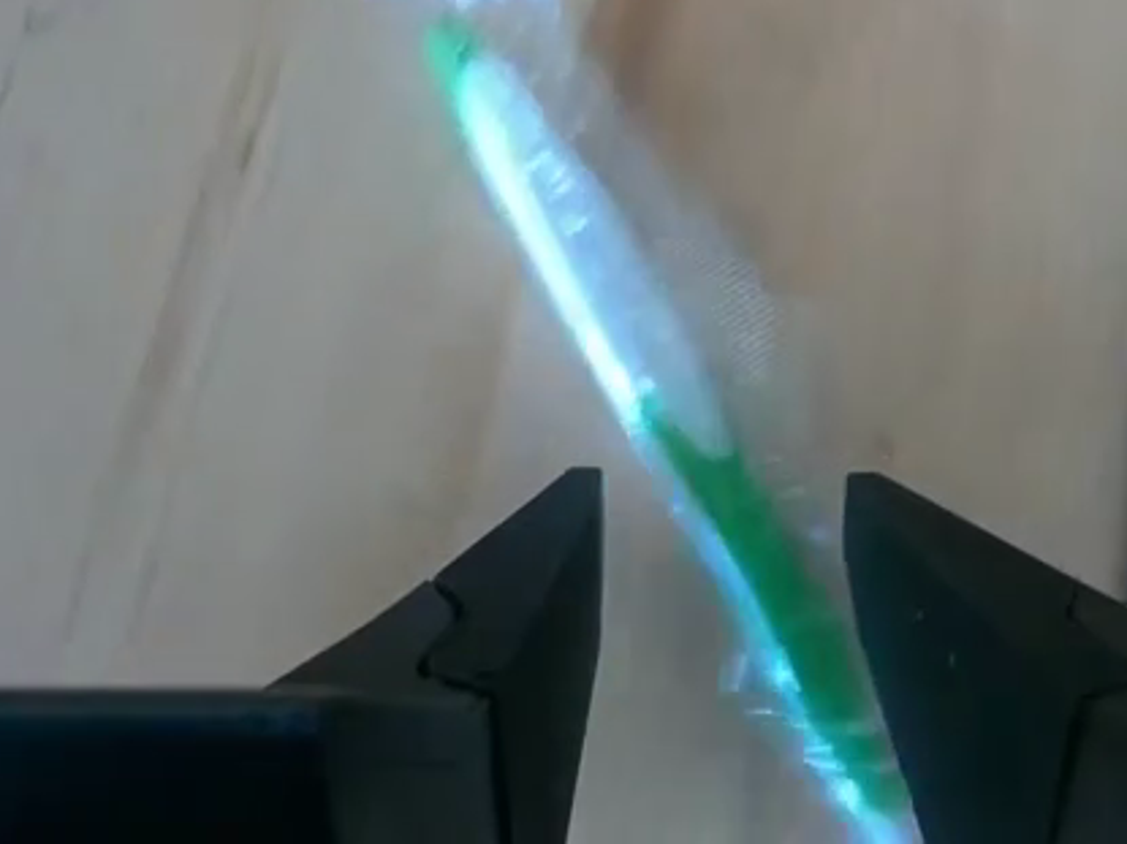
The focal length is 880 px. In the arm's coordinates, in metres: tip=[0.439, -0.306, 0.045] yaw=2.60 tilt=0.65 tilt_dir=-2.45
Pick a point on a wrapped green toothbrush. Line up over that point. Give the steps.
Wrapped green toothbrush: pixel (628, 397)
Going straight down, the gripper lands at: (717, 516)
Gap right in the image ≈ -0.012 m
Gap up in the image ≈ 0.014 m
Image right, in the arm's axes = (cos(yaw), sin(yaw)) = (cos(2.60), sin(2.60)) = (-0.857, 0.516)
Image up, in the arm's axes = (-sin(yaw), cos(yaw)) = (-0.516, -0.857)
Move = gap right × image right + gap up × image up = -0.012 × (-0.857, 0.516) + 0.014 × (-0.516, -0.857) = (0.003, -0.018) m
Target = tip + move = (0.439, -0.306) + (0.003, -0.018) = (0.442, -0.324) m
Length of the move = √(0.003² + (-0.018)²) = 0.018 m
Already lined up (within 0.02 m)? 0.018 < 0.02, so yes
